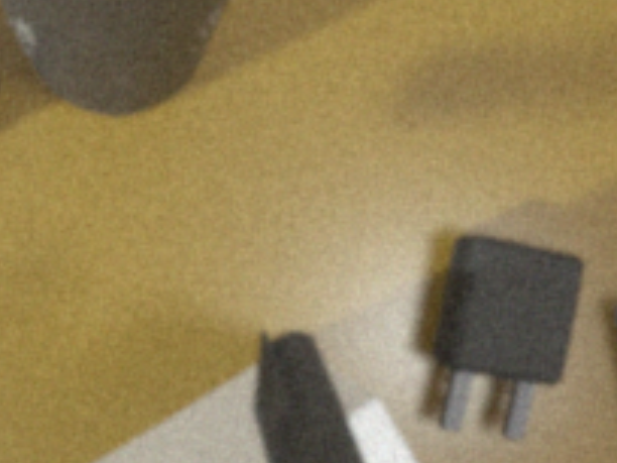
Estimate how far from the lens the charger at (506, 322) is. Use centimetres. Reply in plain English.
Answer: Roughly 24 centimetres.
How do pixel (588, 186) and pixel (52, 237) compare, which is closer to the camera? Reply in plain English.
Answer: pixel (52, 237)
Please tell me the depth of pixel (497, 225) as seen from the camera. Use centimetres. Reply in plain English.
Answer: Depth: 26 centimetres.
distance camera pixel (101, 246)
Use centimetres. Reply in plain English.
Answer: Close to 24 centimetres.
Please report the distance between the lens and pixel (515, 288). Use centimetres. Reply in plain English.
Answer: About 24 centimetres from the camera.
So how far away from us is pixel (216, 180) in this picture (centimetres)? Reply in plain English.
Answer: Looks like 24 centimetres.
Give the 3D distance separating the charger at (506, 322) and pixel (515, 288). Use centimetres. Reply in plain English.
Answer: 1 centimetre or so.
